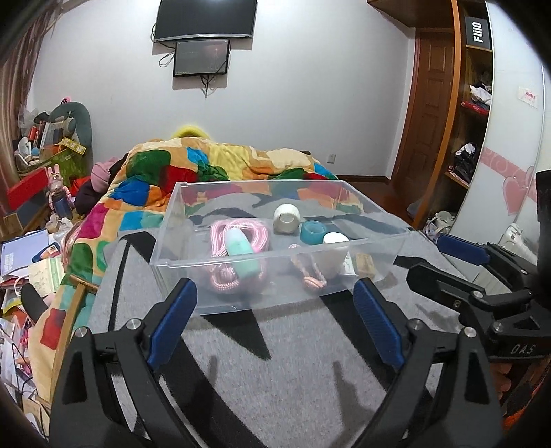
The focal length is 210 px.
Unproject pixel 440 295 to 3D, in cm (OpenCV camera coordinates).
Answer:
(9.3, 4.1, 8.7)

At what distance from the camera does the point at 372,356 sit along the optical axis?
0.149 m

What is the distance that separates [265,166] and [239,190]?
0.567 m

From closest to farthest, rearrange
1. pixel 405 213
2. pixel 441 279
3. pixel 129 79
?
pixel 441 279
pixel 129 79
pixel 405 213

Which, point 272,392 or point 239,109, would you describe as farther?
point 239,109

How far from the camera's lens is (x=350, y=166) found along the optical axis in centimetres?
211.8

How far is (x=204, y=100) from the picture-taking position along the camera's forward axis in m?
1.346

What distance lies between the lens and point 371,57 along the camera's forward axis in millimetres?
1431

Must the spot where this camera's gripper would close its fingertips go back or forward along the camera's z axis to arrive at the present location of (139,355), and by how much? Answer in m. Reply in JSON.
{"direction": "back", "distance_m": 0.081}

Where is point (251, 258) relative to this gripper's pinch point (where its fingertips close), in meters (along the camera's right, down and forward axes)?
(-0.018, -0.009, 0.023)

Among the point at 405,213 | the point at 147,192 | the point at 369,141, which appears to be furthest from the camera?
the point at 369,141

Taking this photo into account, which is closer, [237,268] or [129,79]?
[237,268]

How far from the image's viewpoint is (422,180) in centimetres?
179.1

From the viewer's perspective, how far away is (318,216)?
0.352m

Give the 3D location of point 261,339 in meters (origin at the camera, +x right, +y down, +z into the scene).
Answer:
(-0.013, 0.102, 0.165)

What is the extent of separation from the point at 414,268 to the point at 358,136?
2.172 meters

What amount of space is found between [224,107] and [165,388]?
1692 mm

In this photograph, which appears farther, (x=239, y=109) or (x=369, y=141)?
(x=369, y=141)

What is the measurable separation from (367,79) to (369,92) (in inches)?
5.44

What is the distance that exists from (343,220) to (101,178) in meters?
0.918

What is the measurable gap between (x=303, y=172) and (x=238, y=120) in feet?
3.429

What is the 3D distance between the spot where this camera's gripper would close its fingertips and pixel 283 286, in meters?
0.057

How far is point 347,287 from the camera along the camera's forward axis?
0.220 meters

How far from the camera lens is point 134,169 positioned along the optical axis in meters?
0.555

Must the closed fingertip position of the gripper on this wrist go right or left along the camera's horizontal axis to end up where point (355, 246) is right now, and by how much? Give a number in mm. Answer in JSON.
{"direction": "right", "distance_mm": 72}

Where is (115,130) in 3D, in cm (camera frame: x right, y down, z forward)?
(-125.5, -72.1, 117.9)

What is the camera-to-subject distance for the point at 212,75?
124.6cm
